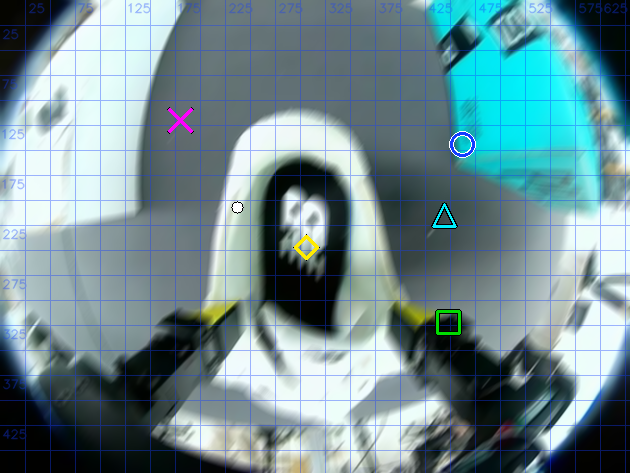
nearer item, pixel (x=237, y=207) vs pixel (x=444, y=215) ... Pixel (x=237, y=207)
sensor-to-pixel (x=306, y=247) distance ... 5.4 inches
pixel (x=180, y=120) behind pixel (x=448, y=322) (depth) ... 3.0 inches
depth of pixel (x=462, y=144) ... 6.7 inches
